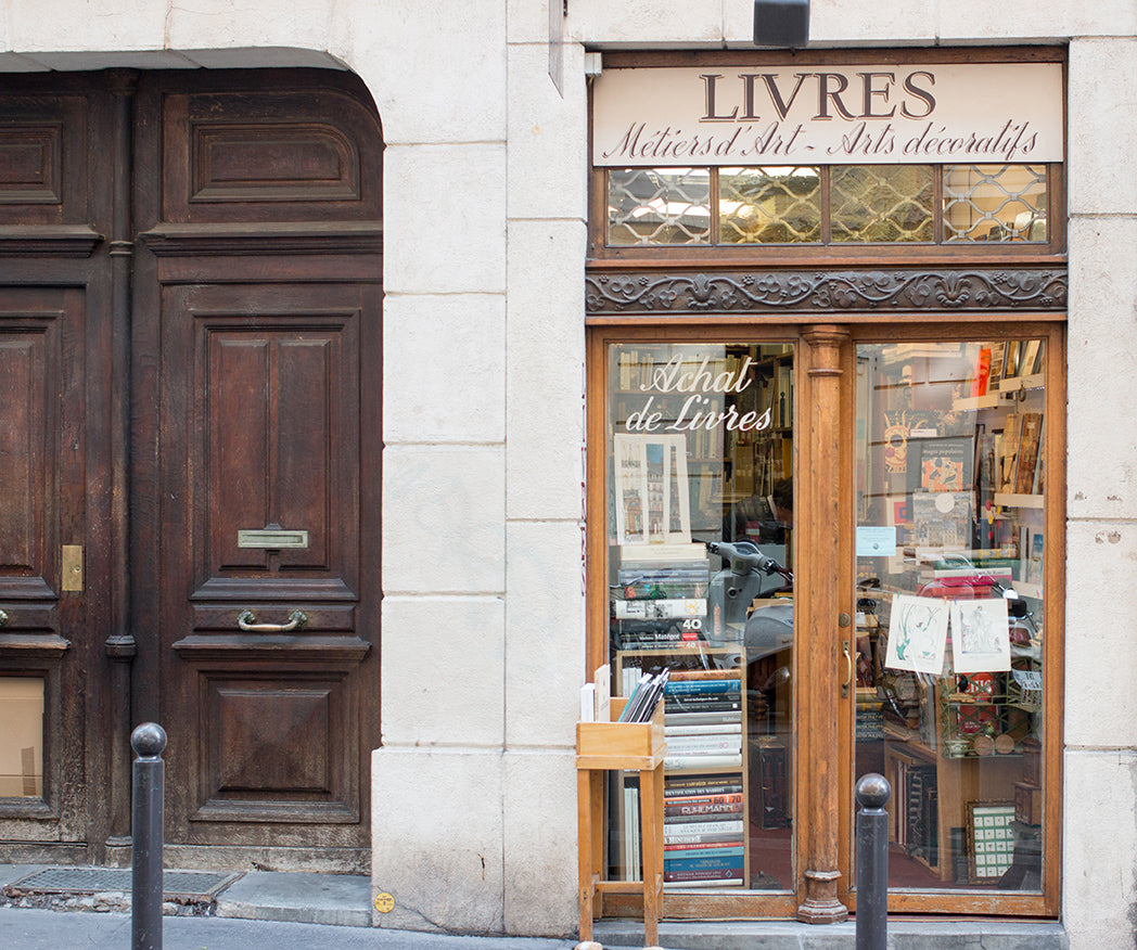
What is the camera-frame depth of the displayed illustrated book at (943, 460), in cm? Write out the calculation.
Edges: (906, 464), (973, 464)
True size across the view ≈ 30.5 cm
Size in pixels = 973 - 906 = 67 px
Focal length ≈ 1090 px
Distance from the camera = focal length * true size / size in pixels = 1090 * 30.5 / 67 = 496.2 cm
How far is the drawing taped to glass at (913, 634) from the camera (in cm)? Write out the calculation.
Edges: (922, 596), (913, 671)
True size across the view ≈ 34.7 cm
Size in pixels = sqrt((922 - 913)^2 + (671 - 596)^2) = 76 px
Distance from the camera = focal length * true size / size in pixels = 1090 * 34.7 / 76 = 497.7 cm
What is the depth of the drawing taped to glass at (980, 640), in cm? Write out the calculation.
Edges: (982, 599), (981, 671)
True size across the view ≈ 33.2 cm
Size in pixels = sqrt((982 - 981)^2 + (671 - 599)^2) = 72 px
Distance from the camera = focal length * true size / size in pixels = 1090 * 33.2 / 72 = 502.6 cm
